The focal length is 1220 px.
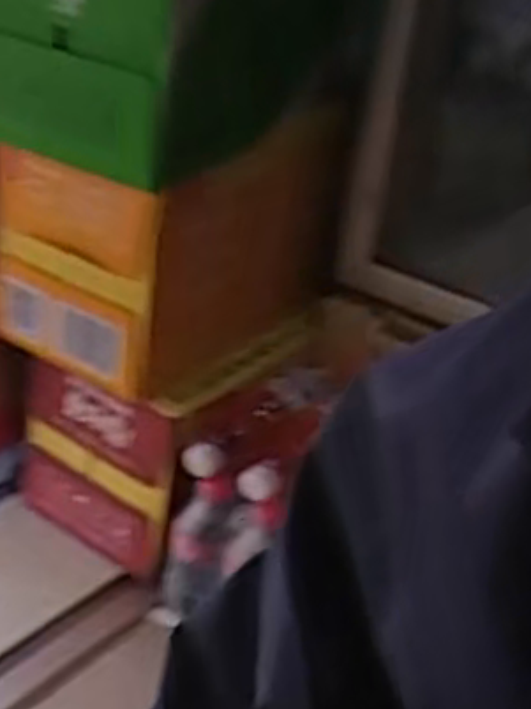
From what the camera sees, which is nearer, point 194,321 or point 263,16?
point 263,16

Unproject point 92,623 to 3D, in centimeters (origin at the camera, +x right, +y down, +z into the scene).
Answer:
(-16.3, 25.5, 113.2)

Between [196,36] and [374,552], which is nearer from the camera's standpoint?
[374,552]

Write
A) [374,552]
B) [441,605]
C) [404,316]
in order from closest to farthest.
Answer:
[441,605]
[374,552]
[404,316]

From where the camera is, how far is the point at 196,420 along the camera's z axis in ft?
3.61

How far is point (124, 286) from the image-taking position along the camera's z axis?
105.0cm

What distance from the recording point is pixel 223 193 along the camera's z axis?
3.592 ft

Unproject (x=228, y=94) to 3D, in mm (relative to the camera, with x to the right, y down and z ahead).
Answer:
(-32, -217, 1029)

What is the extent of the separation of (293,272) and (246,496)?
0.28 metres

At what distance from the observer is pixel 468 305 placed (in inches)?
47.34

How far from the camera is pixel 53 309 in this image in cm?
108.2

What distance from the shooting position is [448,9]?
1.17 metres

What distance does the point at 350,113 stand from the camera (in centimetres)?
118.4

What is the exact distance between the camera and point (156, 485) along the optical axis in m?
1.13

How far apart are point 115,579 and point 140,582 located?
0.096 ft

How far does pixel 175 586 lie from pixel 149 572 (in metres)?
0.04

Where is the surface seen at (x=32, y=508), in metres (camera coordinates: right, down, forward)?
(-0.243, 0.161, 1.247)

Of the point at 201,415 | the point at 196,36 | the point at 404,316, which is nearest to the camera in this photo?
the point at 196,36

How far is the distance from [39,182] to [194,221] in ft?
0.46

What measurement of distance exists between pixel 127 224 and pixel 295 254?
0.877 ft

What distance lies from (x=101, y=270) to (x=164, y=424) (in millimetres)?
151

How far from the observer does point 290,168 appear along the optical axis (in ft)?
3.79

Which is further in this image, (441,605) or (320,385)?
(320,385)
